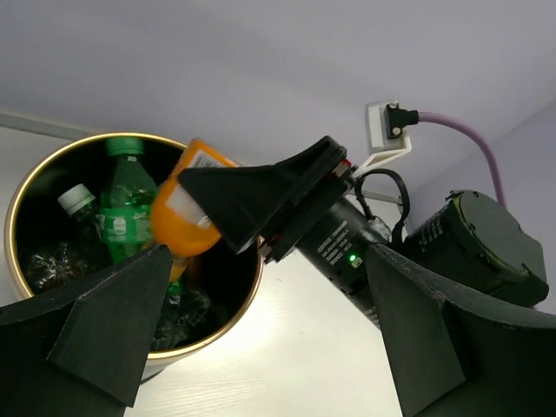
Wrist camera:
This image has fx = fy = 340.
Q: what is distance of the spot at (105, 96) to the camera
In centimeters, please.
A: around 56 centimeters
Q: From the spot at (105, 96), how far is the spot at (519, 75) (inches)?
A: around 31 inches
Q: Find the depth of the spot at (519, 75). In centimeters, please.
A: around 68 centimeters
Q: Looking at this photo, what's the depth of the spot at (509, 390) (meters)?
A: around 0.06 meters
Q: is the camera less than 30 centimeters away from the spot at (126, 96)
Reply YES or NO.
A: NO
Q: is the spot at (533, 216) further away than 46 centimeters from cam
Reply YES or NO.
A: YES
